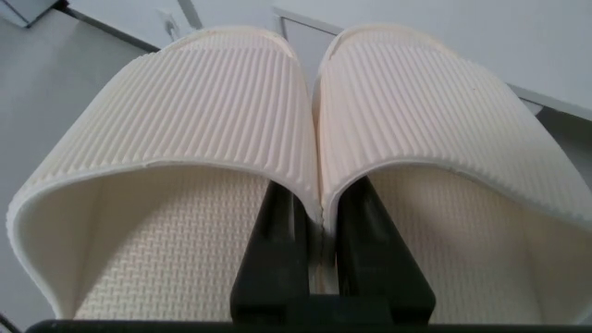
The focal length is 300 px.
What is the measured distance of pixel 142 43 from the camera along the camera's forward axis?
120.6 centimetres
